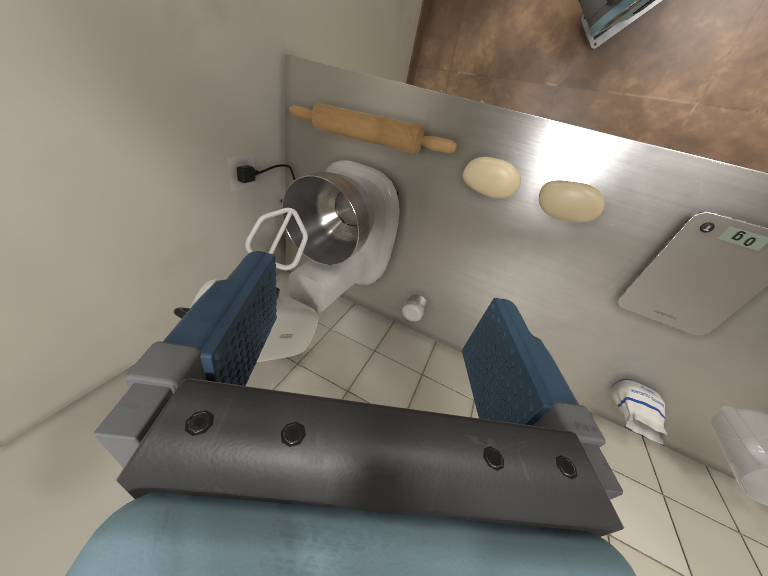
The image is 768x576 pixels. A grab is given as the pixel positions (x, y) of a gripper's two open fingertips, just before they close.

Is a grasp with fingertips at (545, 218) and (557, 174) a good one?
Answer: Yes

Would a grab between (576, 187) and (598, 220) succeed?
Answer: No

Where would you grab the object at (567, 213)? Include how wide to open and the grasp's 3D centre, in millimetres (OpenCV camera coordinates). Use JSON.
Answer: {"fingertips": [[561, 222], [577, 176]], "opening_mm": 90, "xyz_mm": [372, -176, 564]}

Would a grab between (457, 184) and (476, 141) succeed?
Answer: No

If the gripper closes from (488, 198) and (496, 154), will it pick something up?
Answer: Yes

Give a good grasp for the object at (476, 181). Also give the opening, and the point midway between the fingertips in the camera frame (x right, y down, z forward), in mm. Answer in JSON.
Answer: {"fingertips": [[483, 197], [501, 154]], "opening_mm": 90, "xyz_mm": [231, -238, 600]}

